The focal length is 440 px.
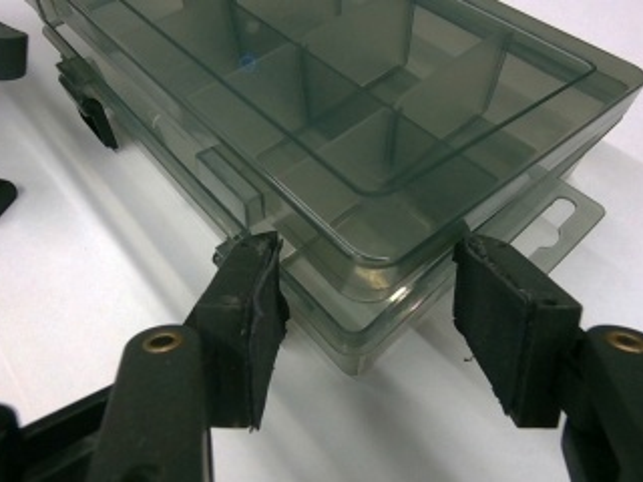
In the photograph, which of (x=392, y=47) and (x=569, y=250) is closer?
(x=569, y=250)

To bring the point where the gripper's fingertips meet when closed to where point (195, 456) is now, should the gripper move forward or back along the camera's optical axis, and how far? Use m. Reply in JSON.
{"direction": "back", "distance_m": 0.065}

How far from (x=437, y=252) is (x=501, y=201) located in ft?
0.070

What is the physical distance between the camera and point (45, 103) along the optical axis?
21.3cm

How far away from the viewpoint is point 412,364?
0.138m

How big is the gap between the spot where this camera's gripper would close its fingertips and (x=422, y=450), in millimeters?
58

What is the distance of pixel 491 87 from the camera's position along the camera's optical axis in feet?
0.568

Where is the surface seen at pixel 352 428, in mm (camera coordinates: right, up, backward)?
(9, -56, -129)

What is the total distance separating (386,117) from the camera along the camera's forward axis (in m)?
0.127

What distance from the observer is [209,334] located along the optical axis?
6.9 cm

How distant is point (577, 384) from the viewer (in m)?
0.066

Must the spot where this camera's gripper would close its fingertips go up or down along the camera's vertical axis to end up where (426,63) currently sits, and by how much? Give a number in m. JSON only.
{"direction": "up", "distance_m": 0.088}

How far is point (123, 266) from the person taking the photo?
16.2 centimetres

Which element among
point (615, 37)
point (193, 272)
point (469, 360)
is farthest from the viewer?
point (615, 37)

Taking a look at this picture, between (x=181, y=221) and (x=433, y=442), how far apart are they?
11.8cm

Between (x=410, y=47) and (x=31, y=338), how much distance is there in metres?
0.192

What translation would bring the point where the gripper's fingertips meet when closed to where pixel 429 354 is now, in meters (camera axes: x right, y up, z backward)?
(0.023, -0.030, -0.027)

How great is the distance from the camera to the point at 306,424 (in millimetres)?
130

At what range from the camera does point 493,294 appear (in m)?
0.080

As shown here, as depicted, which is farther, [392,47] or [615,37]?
[615,37]

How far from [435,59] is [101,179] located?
0.154 metres

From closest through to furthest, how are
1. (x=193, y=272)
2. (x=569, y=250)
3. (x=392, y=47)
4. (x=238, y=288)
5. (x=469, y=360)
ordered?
1. (x=238, y=288)
2. (x=569, y=250)
3. (x=469, y=360)
4. (x=193, y=272)
5. (x=392, y=47)

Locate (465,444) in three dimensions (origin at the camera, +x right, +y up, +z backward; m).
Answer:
(0.042, -0.059, -0.125)

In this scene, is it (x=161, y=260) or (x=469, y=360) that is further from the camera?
(x=161, y=260)

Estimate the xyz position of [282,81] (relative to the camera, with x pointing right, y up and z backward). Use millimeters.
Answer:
(-15, 60, -164)

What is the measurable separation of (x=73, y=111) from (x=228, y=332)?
7.48 inches

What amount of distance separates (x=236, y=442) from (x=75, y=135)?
15.6cm
